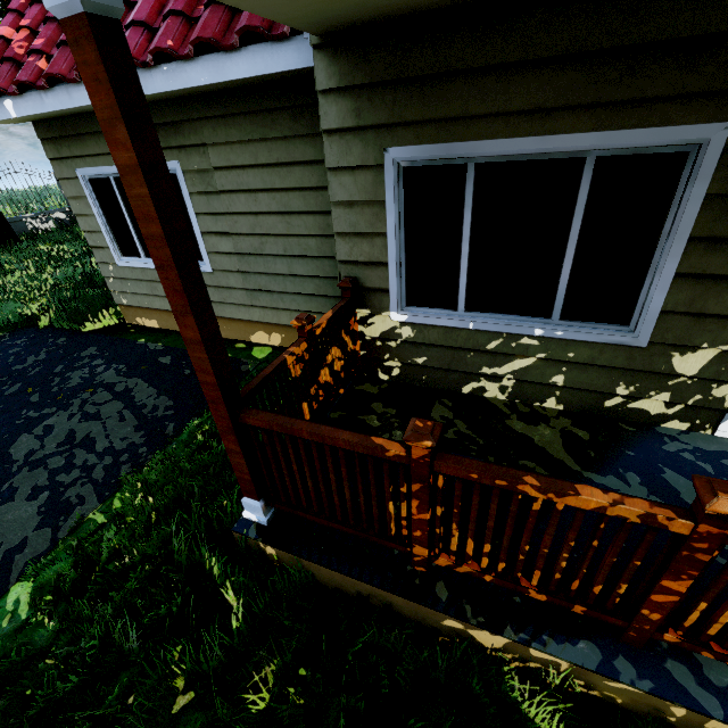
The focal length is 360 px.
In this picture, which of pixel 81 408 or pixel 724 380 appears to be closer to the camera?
pixel 724 380

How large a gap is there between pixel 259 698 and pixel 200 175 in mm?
5041

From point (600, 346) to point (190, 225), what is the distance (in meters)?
5.06

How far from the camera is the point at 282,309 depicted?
5090 mm

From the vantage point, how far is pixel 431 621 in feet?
6.78

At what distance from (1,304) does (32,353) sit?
118 inches

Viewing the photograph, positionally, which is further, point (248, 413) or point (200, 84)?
point (200, 84)

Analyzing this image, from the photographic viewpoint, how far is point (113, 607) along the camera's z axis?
2.51 meters

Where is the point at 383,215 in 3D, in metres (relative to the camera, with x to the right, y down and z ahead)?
(0.16, -1.21, 2.96)

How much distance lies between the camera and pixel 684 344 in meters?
2.61

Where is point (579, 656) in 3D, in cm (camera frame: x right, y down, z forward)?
(104, 141, 175)

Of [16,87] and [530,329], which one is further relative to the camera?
[16,87]

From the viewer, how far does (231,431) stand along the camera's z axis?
2100 mm

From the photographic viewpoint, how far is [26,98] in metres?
4.26

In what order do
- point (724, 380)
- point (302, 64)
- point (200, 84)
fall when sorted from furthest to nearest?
point (200, 84), point (302, 64), point (724, 380)

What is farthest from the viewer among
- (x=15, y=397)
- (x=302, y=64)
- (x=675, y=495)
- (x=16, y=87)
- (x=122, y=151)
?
(x=15, y=397)

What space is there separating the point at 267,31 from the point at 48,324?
24.7 ft

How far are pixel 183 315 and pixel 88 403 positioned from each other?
153 inches

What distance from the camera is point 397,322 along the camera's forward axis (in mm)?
3438

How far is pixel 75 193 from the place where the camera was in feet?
17.9

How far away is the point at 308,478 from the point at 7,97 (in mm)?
5959

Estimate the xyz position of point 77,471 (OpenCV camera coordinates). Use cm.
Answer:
(-281, 106, 358)

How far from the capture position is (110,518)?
3105 millimetres
